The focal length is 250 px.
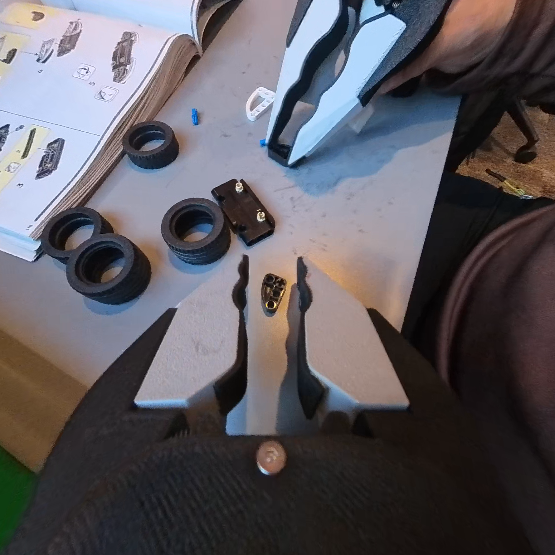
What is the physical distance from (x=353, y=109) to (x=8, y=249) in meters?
0.266

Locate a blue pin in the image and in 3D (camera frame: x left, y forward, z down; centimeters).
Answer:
[262,141], at (1.3, 22.2, -11.8)

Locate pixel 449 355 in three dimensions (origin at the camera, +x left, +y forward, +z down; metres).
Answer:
(-0.135, 0.198, 0.062)

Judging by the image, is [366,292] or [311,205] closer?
[366,292]

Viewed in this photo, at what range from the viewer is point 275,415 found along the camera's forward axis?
141mm

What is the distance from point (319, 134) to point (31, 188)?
0.728ft

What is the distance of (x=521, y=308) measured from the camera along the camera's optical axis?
0.548 ft

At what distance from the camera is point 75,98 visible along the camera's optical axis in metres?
0.218

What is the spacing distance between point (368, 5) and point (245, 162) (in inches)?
5.06

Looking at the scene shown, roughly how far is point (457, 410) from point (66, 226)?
0.243m

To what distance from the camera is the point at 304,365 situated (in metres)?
0.073

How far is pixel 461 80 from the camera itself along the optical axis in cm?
22.1

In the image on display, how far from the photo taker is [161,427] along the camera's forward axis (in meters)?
0.057

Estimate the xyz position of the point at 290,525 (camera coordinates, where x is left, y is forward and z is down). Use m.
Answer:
(-0.002, 0.041, 0.041)

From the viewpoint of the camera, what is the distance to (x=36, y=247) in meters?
0.176

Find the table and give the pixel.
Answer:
(357, 209)

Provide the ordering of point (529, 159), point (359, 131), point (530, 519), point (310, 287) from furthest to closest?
1. point (529, 159)
2. point (359, 131)
3. point (530, 519)
4. point (310, 287)

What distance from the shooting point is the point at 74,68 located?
0.228 meters

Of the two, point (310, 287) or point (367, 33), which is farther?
point (367, 33)
